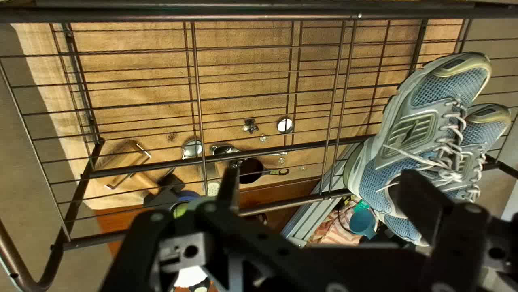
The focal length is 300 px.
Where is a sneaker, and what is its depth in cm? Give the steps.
Location: (416, 142)
Opposite edges: (375, 211), (485, 56)
Apparent span = sqrt((485 - 375)^2 + (211 - 56)^2) = 190 px
Physical span ≈ 26.0 cm
Distance = focal length * physical span / apparent span = 300 * 26.0 / 190 = 41.1 cm
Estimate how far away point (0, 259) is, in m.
0.30
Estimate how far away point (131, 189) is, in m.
0.72
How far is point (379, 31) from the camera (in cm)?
71.5
